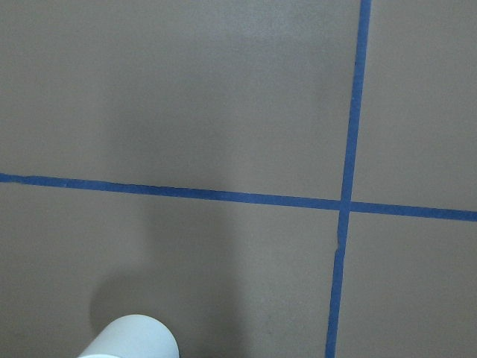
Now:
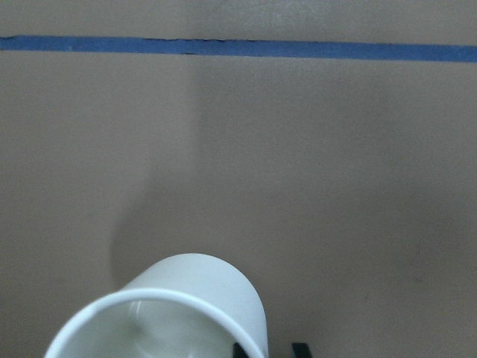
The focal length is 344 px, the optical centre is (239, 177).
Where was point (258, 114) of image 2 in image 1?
[180, 232]
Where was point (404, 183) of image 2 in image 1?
[264, 276]
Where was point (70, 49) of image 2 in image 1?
[65, 186]
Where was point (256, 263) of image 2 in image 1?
[177, 319]
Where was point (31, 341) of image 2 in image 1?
out of view
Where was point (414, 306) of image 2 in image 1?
[269, 347]
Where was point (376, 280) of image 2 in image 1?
[247, 331]
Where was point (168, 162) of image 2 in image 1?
[126, 258]
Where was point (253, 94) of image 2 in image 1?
[177, 219]
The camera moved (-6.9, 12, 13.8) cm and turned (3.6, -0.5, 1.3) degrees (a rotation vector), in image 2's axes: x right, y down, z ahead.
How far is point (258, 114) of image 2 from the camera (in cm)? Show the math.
Match in image 1: (180, 232)
Lens distortion: small
With the camera's turn undone = (180, 232) rotated by (-3.6, 0.5, -1.3) degrees = (184, 256)
Disparity in y = 256 - 114 = 142 px
Pixels from centre = 256 - 177 = 79 px
Depth = (focal length × move down - pixels from centre × move ahead) / disparity = (344 × 12 - 79 × 13.8) / 142 = (4128 - 1090.2) / 142 = 3037.8 / 142 = 21.4 cm
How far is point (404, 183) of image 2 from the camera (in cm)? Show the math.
Match in image 1: (264, 276)
Lens distortion: small
With the camera's turn undone = (264, 276) rotated by (-3.6, 0.5, -1.3) degrees = (270, 299)
Disparity in x = 270 - 404 = -134 px
Pixels from centre = 270 - 239 = 31 px
Depth = (focal length × move right - pixels from centre × move ahead) / disparity = (344 × (-6.9) - 31 × 13.8) / (-134) = (-2373.6 - 427.8) / (-134) = -2801.4 / (-134) = 20.9 cm
